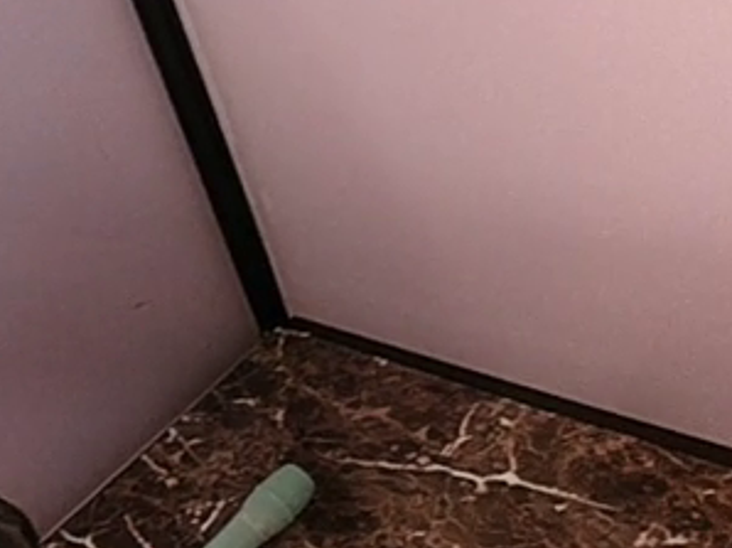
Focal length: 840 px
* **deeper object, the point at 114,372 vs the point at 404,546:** the point at 114,372
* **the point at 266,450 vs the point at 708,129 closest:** the point at 708,129
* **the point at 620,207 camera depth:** 64 cm
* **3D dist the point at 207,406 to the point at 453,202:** 35 cm
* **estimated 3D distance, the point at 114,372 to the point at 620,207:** 54 cm
